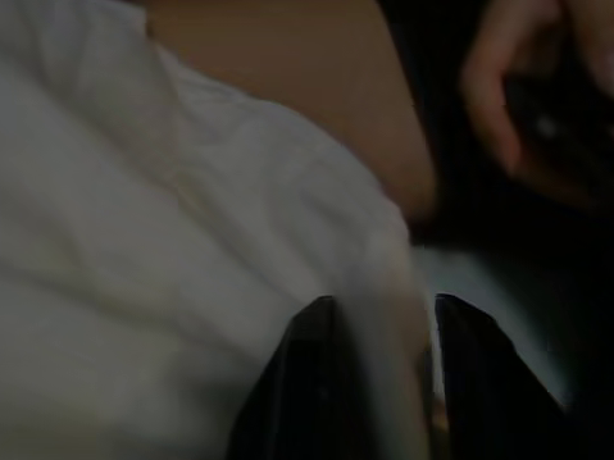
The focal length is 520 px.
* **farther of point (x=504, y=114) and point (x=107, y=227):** point (x=504, y=114)
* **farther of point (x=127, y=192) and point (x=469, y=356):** point (x=127, y=192)
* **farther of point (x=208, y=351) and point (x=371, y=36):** point (x=371, y=36)
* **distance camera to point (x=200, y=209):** 12.8cm
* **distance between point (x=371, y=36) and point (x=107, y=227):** 20.5cm
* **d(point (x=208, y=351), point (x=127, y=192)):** 4.4cm
